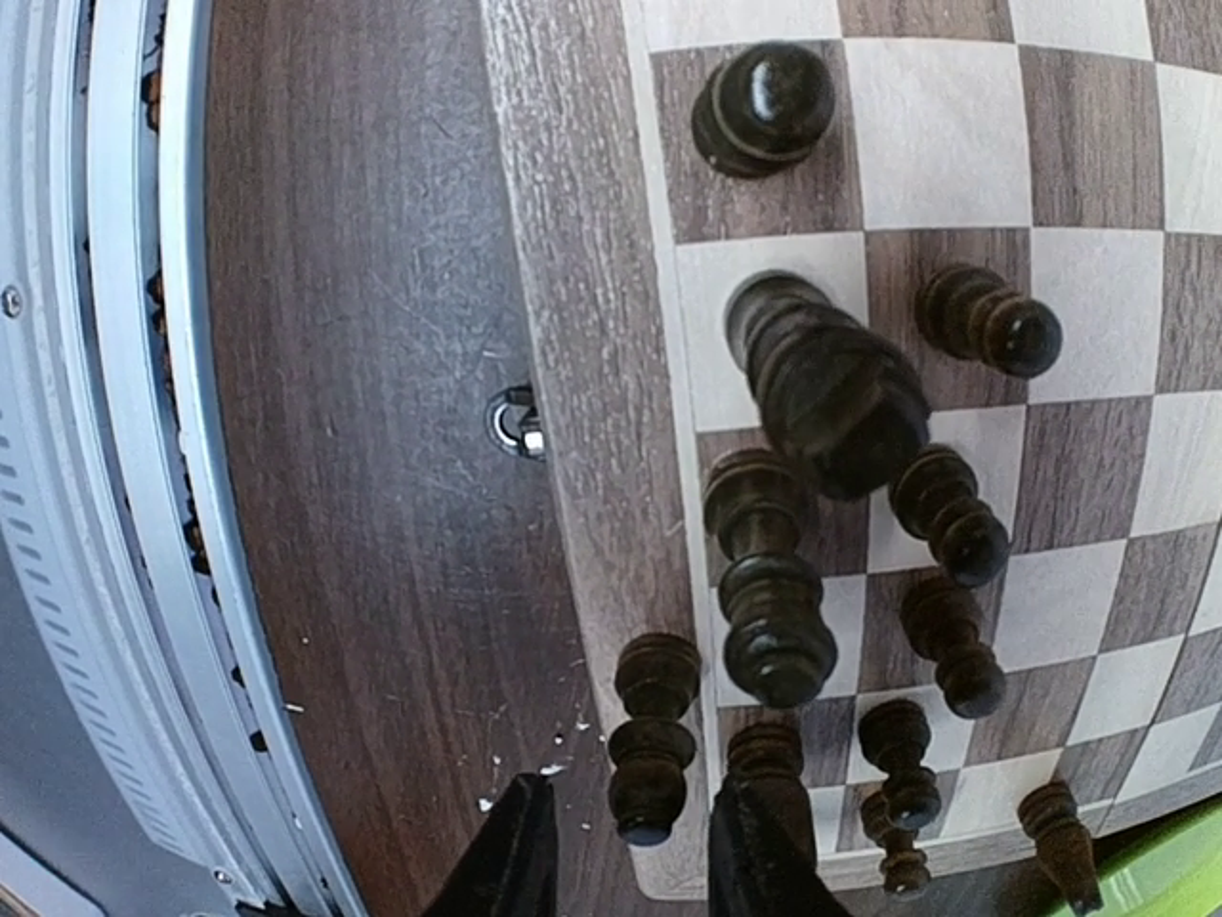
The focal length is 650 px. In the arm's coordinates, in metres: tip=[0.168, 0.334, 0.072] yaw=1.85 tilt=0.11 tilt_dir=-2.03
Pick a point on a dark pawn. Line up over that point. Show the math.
Dark pawn: pixel (974, 316)
Going straight down, the gripper lands at: (631, 801)
Offset right in the picture: about 0.046 m
Offset up in the picture: about 0.073 m
Picture right, in the arm's axes = (cos(yaw), sin(yaw)) = (cos(1.85), sin(1.85)) = (-0.276, 0.961)
Picture up, in the arm's axes = (-sin(yaw), cos(yaw)) = (-0.961, -0.276)
Move = offset right * picture right + offset up * picture up = 0.046 * (-0.276, 0.961) + 0.073 * (-0.961, -0.276) = (-0.083, 0.024) m
Target = tip + move = (0.168, 0.334) + (-0.083, 0.024) = (0.085, 0.358) m
Length of the move = sqrt((-0.083)^2 + 0.024^2) = 0.086 m
Lined up before the move (within 0.02 m)? 0.086 >= 0.02, so no
